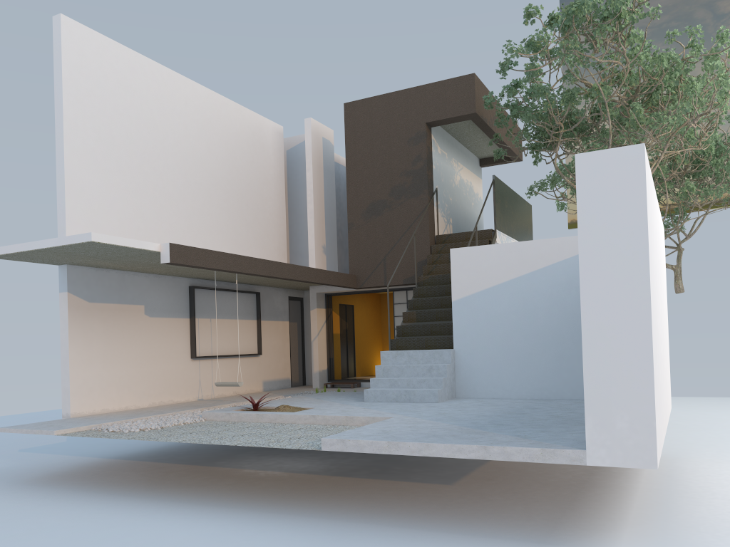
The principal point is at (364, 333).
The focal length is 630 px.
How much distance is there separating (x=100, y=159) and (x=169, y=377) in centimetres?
363

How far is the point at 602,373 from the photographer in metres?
4.69

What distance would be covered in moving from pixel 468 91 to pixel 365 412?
6.81m

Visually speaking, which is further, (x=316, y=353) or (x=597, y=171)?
(x=316, y=353)

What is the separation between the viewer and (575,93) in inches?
365

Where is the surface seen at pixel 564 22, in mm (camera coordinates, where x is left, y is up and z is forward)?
(-2524, 3922, 7943)

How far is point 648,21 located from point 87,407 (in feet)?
70.0

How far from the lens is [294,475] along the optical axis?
25.7 feet

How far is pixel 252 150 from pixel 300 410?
6.76m

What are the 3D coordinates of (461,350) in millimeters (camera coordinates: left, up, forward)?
(-1439, -255, 9379)

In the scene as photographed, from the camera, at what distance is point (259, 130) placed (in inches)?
520

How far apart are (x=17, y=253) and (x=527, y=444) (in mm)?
6599

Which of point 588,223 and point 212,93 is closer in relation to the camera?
point 588,223

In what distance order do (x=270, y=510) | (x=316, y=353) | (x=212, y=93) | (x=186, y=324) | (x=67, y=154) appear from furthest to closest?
(x=316, y=353) > (x=212, y=93) > (x=186, y=324) > (x=67, y=154) > (x=270, y=510)

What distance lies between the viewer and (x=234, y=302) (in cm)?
1222

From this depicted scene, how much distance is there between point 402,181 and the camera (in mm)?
12154

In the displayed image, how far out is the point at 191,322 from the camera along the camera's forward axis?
36.5 feet

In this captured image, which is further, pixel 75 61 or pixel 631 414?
pixel 75 61

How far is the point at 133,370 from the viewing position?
9972 millimetres

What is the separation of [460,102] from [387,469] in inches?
281

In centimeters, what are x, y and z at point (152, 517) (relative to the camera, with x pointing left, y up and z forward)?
(206, -178, 608)

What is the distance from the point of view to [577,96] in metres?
9.24

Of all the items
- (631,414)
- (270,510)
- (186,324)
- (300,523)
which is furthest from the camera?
(186,324)
